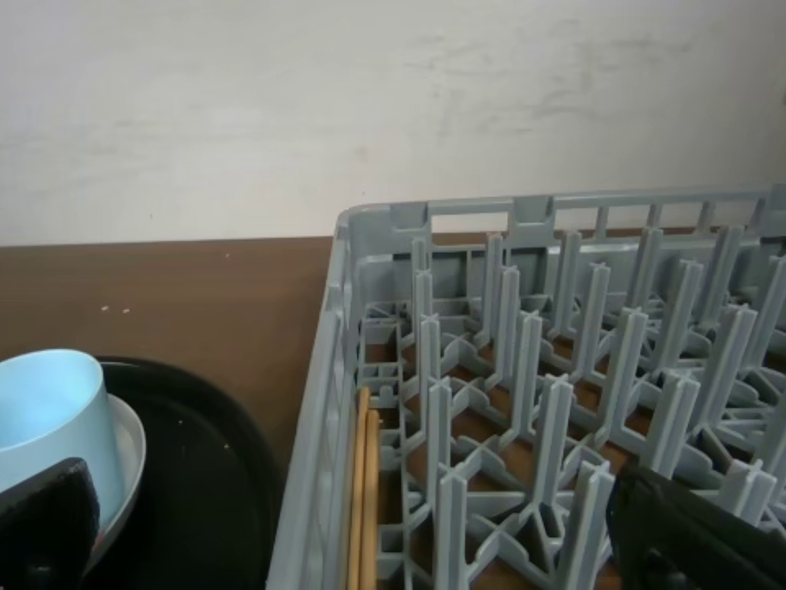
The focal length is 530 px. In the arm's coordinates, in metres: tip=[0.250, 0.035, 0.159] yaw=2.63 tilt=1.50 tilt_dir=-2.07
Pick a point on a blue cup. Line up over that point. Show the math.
Blue cup: pixel (27, 417)
Spot straight below the gripper: below the image
Gap right in the image ≈ -0.183 m
Gap up in the image ≈ 0.151 m
Image right, in the arm's axes = (cos(yaw), sin(yaw)) = (cos(2.63), sin(2.63)) = (-0.872, 0.490)
Image up, in the arm's axes = (-sin(yaw), cos(yaw)) = (-0.490, -0.872)
Move = gap right × image right + gap up × image up = -0.183 × (-0.872, 0.490) + 0.151 × (-0.490, -0.872) = (0.086, -0.221) m
Goal = tip + move = (0.250, 0.035) + (0.086, -0.221) = (0.336, -0.186) m
Distance to move = √(0.086² + (-0.221)²) = 0.237 m
Lined up already (within 0.02 m)? 0.237 ≥ 0.02, so no
